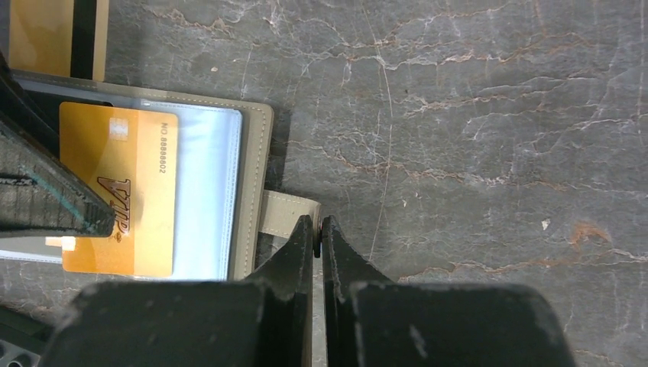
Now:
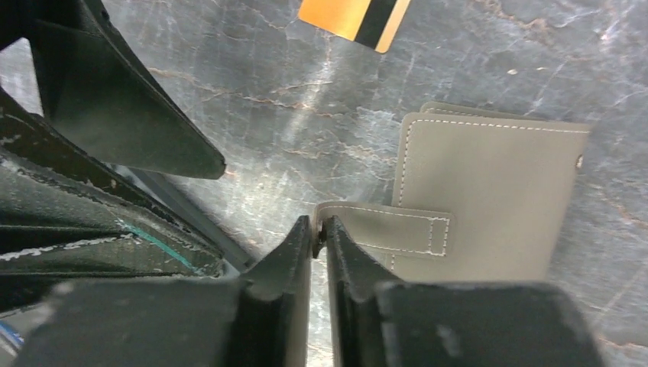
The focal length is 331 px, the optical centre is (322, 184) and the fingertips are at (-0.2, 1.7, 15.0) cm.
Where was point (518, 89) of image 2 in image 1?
[225, 83]
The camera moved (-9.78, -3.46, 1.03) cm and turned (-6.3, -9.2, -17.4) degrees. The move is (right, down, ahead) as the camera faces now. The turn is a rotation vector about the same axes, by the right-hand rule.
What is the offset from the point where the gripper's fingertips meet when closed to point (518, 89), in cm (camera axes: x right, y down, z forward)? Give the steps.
Same point in image 1: (225, 83)
Lens distortion: small
With the camera's turn undone = (225, 83) rotated by (6.3, 9.2, 17.4) degrees = (317, 28)
Disparity in x = 317 - 518 = -201 px
Pixels from centre = 317 - 322 = -5 px
Depth = (focal length * move right - pixels from centre * move ahead) / disparity = (331 * (-9.78) - (-5) * 1.03) / (-201) = (-3237.18 - (-5.15)) / (-201) = -3232.03 / (-201) = 16.1 cm
Right of the camera = (x - centre x) * depth / focal length = (518 - 322) * 16.1 / 331 = 9.5 cm
Down from the camera = (y - centre y) * depth / focal length = (89 - 184) * 16.1 / 331 = -4.6 cm
From the fingertips = (right, down, depth) - fingertips = (9.5, -4.6, 16.1) - (-0.2, 1.7, 15.0) = (9.7, -6.3, 1.1) cm
Is that point where the fingertips would close? no
